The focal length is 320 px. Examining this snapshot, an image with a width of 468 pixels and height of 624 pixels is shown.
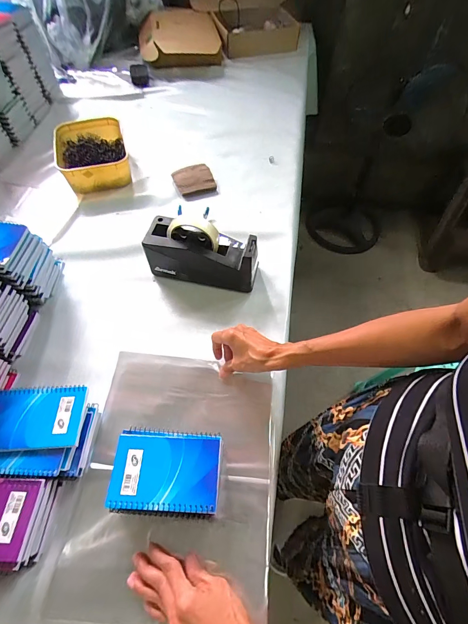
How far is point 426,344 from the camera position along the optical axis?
0.365 m

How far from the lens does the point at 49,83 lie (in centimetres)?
100.8

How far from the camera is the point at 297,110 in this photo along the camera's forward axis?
3.221ft

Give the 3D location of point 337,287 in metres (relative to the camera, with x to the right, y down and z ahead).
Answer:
(0.581, -0.137, 1.783)

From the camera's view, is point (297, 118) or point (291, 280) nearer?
point (291, 280)

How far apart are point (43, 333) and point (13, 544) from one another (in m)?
0.322

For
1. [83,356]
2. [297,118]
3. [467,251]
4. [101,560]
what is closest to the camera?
[101,560]

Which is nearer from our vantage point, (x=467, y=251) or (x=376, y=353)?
(x=376, y=353)

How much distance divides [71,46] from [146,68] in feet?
0.902

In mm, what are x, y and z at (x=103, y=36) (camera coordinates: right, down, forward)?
(-462, -977, 1124)

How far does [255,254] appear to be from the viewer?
1.871 ft

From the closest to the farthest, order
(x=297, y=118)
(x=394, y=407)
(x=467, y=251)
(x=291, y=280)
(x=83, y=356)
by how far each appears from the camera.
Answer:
(x=394, y=407) < (x=83, y=356) < (x=291, y=280) < (x=297, y=118) < (x=467, y=251)

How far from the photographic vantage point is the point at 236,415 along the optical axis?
49.5cm

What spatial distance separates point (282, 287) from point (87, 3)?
122.3cm

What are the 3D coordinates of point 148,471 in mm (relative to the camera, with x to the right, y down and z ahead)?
(-107, 200, 395)

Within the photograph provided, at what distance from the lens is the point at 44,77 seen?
985mm

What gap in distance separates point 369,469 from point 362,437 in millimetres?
39

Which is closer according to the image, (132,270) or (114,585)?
(114,585)

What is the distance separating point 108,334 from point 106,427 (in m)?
0.171

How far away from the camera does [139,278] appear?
0.636 m

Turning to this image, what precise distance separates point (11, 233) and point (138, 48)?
1040 mm

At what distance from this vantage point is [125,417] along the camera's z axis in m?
0.477

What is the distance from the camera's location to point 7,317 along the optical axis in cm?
51.4
